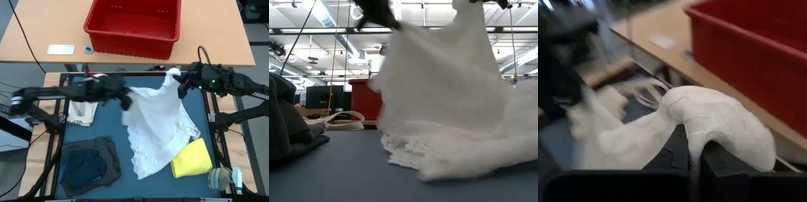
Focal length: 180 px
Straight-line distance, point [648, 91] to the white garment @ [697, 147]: 64.5 cm.
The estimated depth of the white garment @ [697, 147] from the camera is 7.9 cm.
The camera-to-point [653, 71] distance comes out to 81.3 cm.
